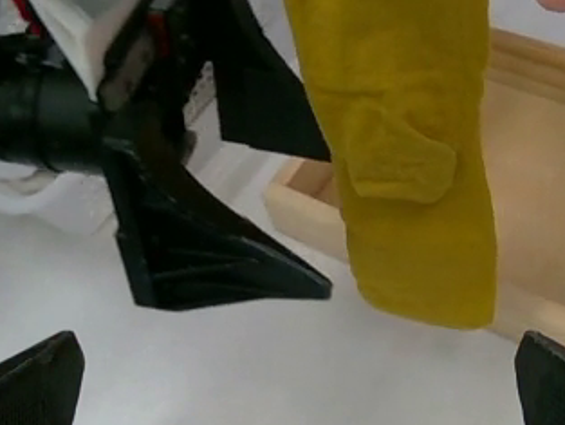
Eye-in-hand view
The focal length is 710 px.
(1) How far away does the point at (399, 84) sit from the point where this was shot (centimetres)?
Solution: 25 cm from the camera.
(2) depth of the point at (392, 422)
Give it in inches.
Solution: Roughly 19 in.
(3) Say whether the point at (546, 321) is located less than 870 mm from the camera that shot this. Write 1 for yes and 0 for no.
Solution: 1
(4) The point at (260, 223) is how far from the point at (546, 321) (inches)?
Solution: Best guess: 10 in.
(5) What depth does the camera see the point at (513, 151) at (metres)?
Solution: Its depth is about 0.58 m.
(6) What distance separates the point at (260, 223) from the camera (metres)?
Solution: 0.60 m.
